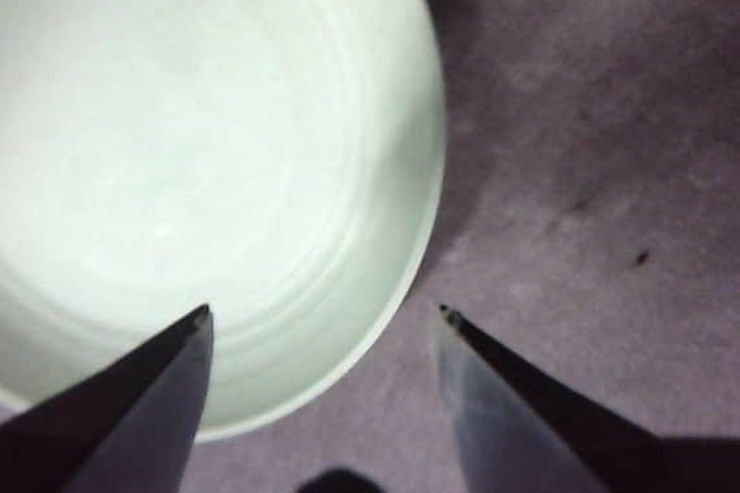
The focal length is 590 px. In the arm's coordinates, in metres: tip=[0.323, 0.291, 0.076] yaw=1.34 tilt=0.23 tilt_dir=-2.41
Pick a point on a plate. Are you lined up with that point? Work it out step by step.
Plate: pixel (174, 106)
Spot straight below the gripper: (361, 250)
Offset right in the image ≈ -0.062 m
Offset up in the image ≈ 0.042 m
Image right, in the arm's axes = (cos(yaw), sin(yaw)) = (cos(1.34), sin(1.34)) = (0.229, 0.973)
Image up, in the arm's axes = (-sin(yaw), cos(yaw)) = (-0.973, 0.229)
Move = offset right · image right + offset up · image up = -0.062 · (0.229, 0.973) + 0.042 · (-0.973, 0.229) = (-0.055, -0.051) m
Target = tip + move = (0.323, 0.291) + (-0.055, -0.051) = (0.268, 0.240) m
Distance to move = √((-0.055)² + (-0.051)²) = 0.075 m
Lined up (within 0.02 m)? 0.075 ≥ 0.02, so no
